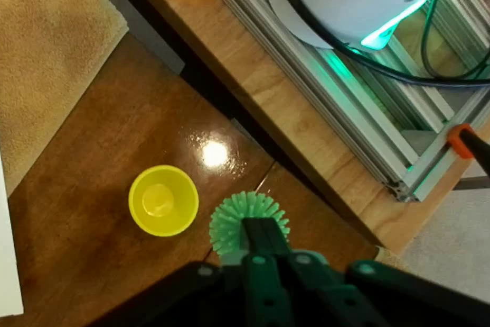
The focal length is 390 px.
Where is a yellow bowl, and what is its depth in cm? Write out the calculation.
Position in the image: (163, 192)
Endpoints: (163, 165), (163, 236)
Apparent size = 236 - 165 = 71 px
Actual size ≈ 6.1 cm
Distance = focal length × actual size / apparent size = 390 × 6.1 / 71 = 33.5 cm
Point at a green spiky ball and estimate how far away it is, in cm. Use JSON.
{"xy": [250, 204], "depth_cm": 18.1}
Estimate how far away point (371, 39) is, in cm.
40.7
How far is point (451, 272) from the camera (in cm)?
136.2
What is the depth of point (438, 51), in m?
0.467
